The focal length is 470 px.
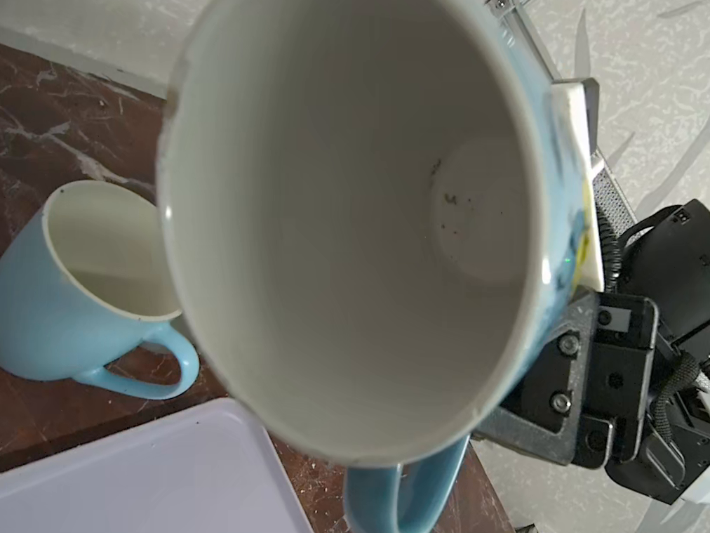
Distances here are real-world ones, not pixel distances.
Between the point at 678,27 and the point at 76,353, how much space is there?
808mm

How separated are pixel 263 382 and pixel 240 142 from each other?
49 millimetres

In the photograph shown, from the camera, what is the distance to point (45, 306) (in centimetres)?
27.0

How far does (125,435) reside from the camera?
334 millimetres

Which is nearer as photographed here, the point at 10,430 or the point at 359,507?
the point at 359,507

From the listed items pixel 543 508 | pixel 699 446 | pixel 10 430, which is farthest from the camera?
pixel 543 508

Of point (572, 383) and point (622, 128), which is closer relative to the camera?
point (572, 383)

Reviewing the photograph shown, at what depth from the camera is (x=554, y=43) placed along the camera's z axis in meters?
0.74

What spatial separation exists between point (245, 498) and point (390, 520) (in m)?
0.31

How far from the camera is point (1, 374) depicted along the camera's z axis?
31.5 cm

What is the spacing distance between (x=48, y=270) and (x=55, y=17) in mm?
334

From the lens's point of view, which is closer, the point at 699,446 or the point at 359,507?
the point at 359,507

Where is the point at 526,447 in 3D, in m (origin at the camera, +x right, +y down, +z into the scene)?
(0.061, 0.060, 0.155)

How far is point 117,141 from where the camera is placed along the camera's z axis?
0.49 metres

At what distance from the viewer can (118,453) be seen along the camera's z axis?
334 mm

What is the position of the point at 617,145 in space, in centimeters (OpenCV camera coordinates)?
(40.7, -17.5, 69.3)

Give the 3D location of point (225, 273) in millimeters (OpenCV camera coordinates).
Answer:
(-28, 2, 113)

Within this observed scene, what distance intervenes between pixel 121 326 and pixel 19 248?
0.190 feet

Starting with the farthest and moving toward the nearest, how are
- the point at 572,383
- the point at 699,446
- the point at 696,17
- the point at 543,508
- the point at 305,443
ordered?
1. the point at 543,508
2. the point at 696,17
3. the point at 699,446
4. the point at 572,383
5. the point at 305,443

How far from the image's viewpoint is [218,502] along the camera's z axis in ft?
1.19

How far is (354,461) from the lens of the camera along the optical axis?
8.7 cm

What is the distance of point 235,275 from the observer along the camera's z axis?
0.12 metres
